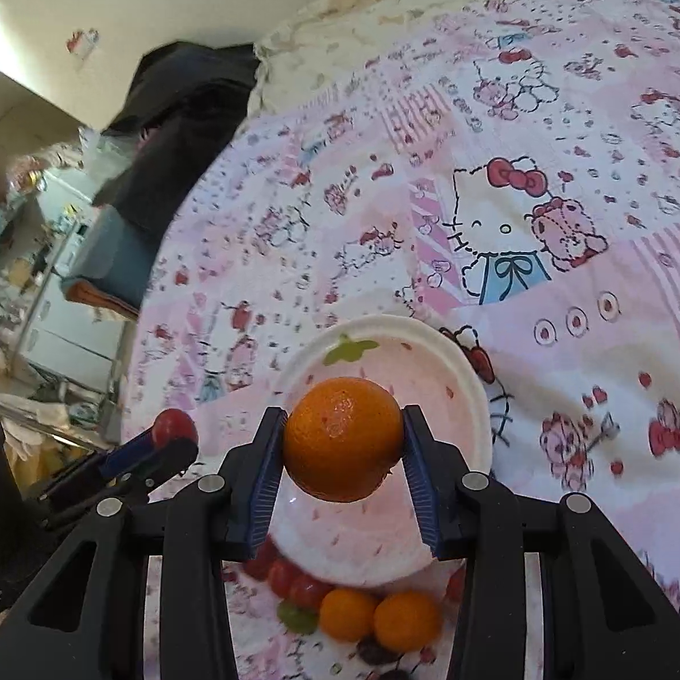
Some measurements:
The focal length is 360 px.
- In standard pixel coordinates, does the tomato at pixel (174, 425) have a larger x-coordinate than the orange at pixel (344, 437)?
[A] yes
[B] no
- [B]
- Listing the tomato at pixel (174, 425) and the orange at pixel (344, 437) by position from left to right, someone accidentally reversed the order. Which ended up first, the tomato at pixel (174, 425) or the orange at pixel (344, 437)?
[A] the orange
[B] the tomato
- [A]
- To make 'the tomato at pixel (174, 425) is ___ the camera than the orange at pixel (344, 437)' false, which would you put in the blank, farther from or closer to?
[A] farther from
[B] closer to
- [B]
